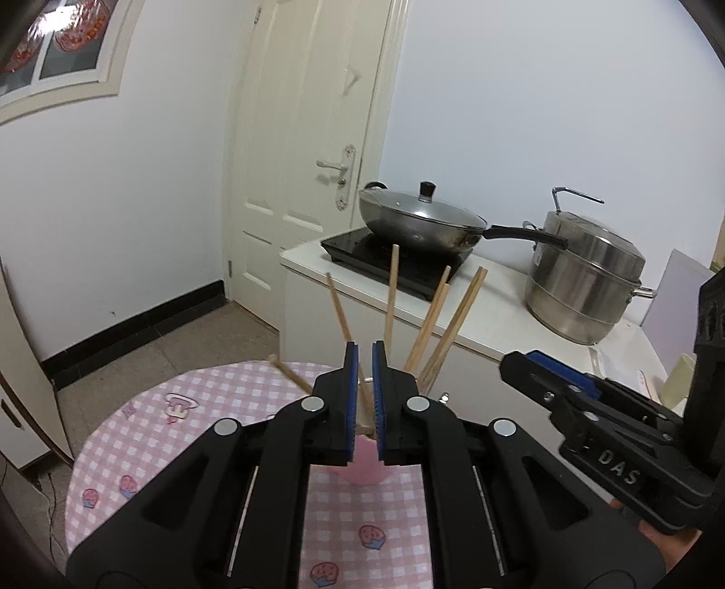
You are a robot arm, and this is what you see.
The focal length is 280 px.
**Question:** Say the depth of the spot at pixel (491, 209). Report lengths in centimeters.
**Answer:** The camera is separated from the spot at pixel (491, 209) by 79.1 centimeters.

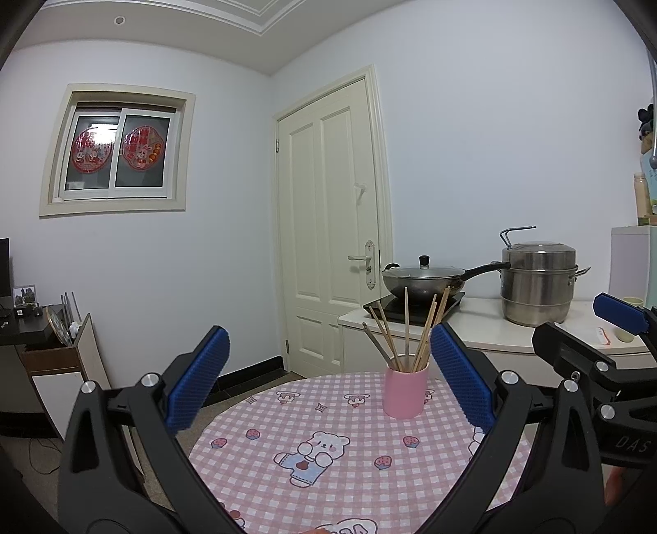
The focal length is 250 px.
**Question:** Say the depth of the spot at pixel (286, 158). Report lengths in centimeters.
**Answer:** The camera is separated from the spot at pixel (286, 158) by 175.5 centimeters.

